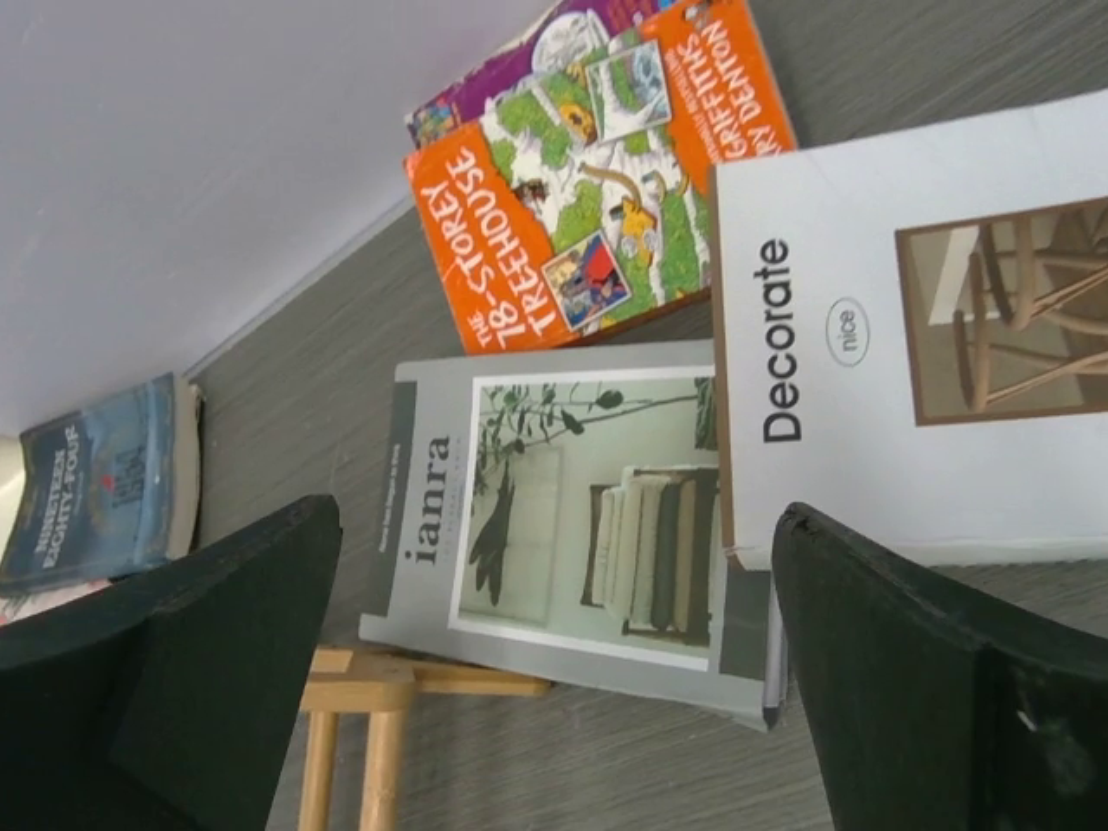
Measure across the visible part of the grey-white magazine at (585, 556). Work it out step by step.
Actual size ≈ 15.5 cm
Endpoints: (568, 683), (615, 347)
Size in the image = √((615 − 568)² + (683 − 347)²) = 339 px
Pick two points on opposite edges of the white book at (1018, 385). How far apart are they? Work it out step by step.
Actual size ≈ 15.8 cm
Endpoints: (1009, 111), (1025, 561)
Size in the image = √((1025 − 1009)² + (561 − 111)²) = 450 px
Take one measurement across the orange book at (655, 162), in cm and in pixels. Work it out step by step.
Actual size ≈ 19.5 cm
Endpoints: (432, 250), (785, 112)
Size in the image = √((785 − 432)² + (250 − 112)²) = 379 px
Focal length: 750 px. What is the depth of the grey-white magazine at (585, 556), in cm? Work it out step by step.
Depth = focal length × actual size / size in the image = 750 × 15.5 / 339 = 34.3 cm
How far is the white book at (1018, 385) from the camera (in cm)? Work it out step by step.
Depth = focal length × actual size / size in the image = 750 × 15.8 / 450 = 26.3 cm
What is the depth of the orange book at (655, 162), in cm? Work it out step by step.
Depth = focal length × actual size / size in the image = 750 × 19.5 / 379 = 38.6 cm
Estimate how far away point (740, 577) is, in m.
0.31
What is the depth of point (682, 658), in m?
0.31
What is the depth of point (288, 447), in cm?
53.1
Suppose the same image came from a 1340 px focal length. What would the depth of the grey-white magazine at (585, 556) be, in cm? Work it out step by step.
Depth = focal length × actual size / size in the image = 1340 × 15.5 / 339 = 61.3 cm
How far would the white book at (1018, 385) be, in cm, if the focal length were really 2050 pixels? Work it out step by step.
Depth = focal length × actual size / size in the image = 2050 × 15.8 / 450 = 72.0 cm
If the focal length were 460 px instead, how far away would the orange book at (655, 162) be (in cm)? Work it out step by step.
Depth = focal length × actual size / size in the image = 460 × 19.5 / 379 = 23.7 cm
